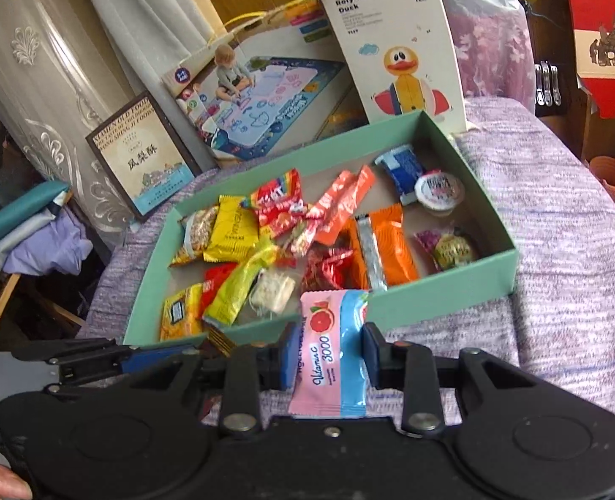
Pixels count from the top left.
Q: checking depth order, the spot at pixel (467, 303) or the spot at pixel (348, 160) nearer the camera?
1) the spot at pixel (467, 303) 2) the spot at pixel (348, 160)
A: 1
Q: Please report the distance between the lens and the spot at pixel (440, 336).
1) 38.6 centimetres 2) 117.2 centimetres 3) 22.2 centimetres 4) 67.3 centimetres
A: 3
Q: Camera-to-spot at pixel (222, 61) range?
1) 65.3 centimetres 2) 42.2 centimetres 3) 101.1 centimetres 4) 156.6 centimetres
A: 2
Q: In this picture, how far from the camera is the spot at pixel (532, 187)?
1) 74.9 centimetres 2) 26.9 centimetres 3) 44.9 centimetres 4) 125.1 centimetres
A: 2
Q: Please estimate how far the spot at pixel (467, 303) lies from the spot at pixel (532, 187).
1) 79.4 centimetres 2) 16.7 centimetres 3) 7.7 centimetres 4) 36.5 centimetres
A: 2
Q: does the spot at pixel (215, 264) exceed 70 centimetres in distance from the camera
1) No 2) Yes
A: 1
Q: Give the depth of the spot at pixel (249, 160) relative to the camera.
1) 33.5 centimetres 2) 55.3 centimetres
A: 2
